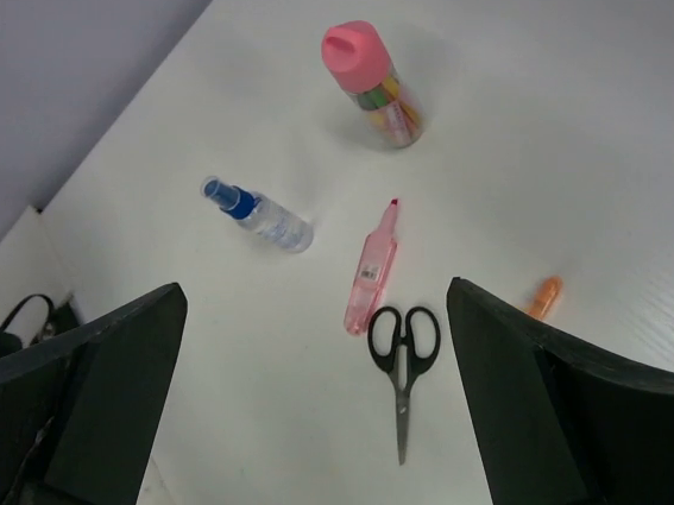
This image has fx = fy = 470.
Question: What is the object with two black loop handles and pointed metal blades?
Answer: A pair of scissors

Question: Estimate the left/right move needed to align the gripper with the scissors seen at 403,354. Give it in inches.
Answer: right: 2.4

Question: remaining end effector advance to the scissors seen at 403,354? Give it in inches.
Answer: 3.1

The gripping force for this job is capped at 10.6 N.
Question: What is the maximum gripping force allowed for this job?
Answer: The gripping force is capped at 10.6 N.

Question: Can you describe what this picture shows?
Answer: A dark two-fingered gripper hovers over a white surface holding a few small items, including scissors, a pink marker, a clear bottle with a blue top, and a pink-capped container of colourful sticks.

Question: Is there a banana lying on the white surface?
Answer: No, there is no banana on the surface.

